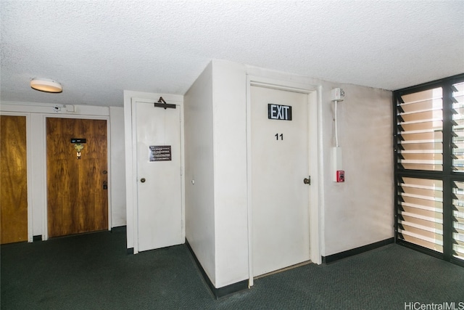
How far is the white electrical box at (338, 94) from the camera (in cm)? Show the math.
Edges: (330, 94), (344, 94)
Real span ≈ 18.4 cm
Span in pixels = 344 - 330 = 14 px
Focal length ≈ 200 px
Depth = focal length × real span / span in pixels = 200 × 18.4 / 14 = 262.9 cm
